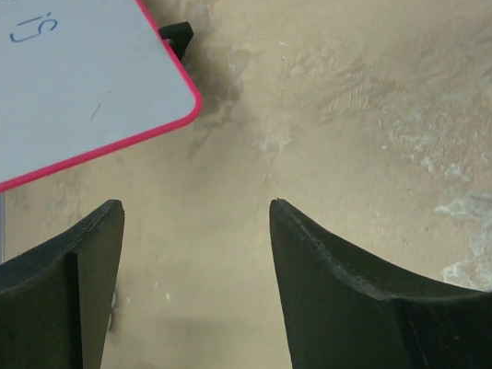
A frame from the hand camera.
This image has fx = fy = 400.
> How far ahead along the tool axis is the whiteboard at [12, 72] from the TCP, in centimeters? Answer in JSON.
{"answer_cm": 21.3}
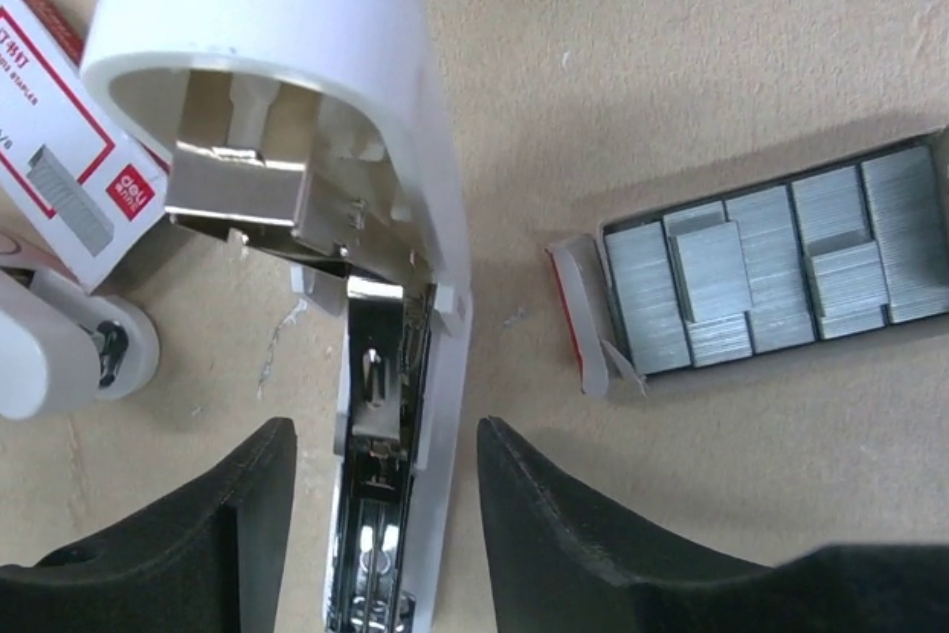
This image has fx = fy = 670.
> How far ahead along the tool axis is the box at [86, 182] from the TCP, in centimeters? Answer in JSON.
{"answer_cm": 5.3}
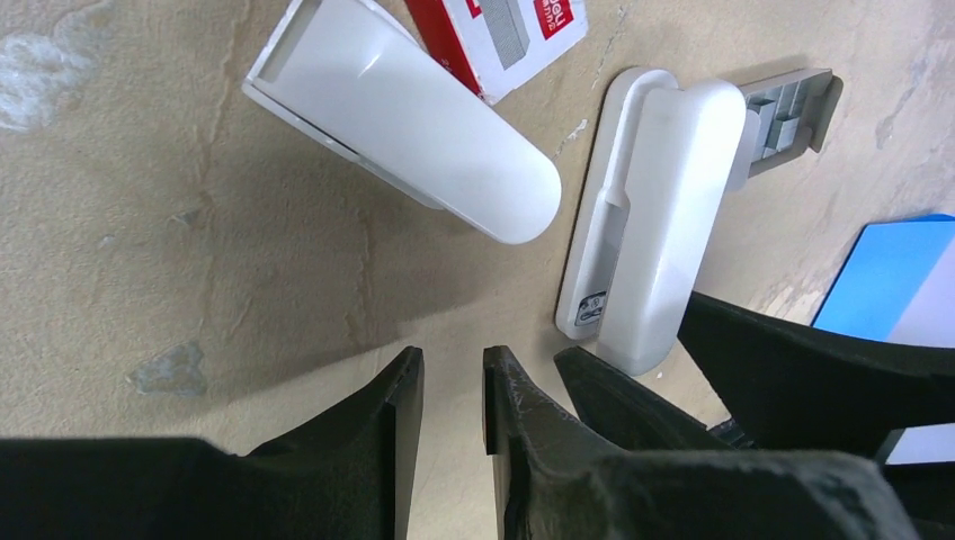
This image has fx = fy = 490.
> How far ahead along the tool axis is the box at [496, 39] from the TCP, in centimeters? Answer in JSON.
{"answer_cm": 3.5}
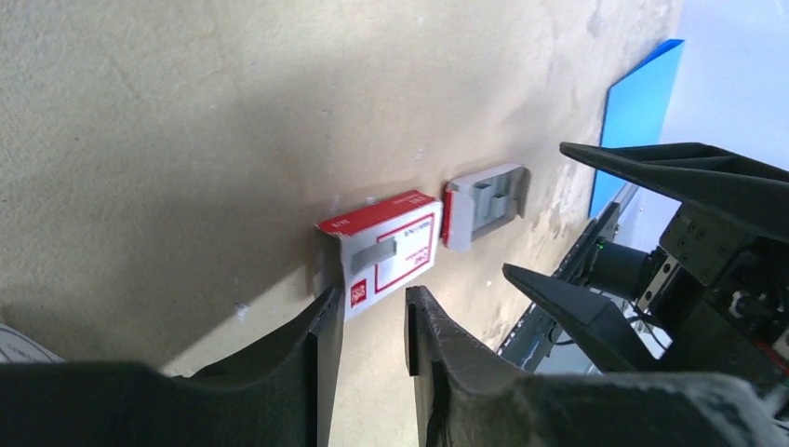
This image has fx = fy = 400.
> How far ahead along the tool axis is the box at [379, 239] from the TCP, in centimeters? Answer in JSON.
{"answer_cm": 2.6}
